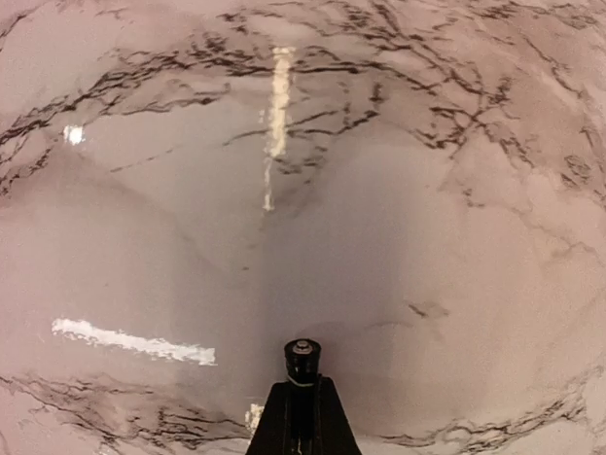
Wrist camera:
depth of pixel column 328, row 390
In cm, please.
8.4 cm.
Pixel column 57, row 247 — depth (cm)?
9.1 cm.
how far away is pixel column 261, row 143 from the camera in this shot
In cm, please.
8.7 cm.
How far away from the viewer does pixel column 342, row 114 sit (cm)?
8.6 cm.
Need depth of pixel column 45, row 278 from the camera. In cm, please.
9.2 cm.
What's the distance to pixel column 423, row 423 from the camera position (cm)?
9.8 cm.
